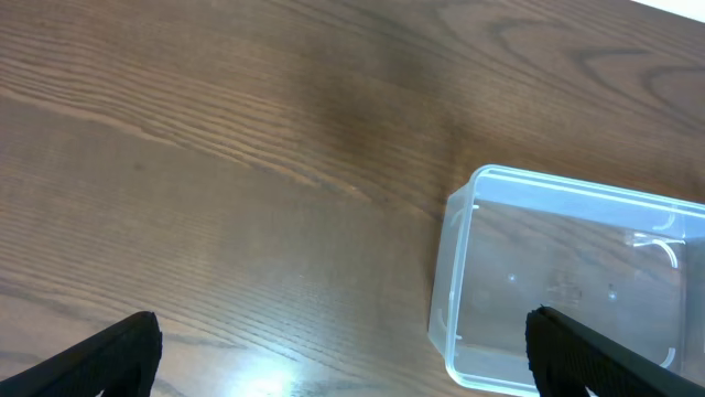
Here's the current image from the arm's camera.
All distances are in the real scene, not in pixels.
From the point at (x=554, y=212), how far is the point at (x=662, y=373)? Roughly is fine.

Around 387 mm.

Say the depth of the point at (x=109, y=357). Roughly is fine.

It's about 75 mm away.

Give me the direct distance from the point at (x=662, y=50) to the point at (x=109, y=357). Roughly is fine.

Looks like 629 mm.

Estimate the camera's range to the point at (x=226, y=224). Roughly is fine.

380 mm or so.

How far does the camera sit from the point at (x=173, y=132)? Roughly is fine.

I'd estimate 390 mm.

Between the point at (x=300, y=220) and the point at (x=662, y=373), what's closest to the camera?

The point at (x=662, y=373) is nearer the lens.

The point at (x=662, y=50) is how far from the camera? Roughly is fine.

About 456 mm.

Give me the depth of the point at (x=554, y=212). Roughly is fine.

Roughly 407 mm.

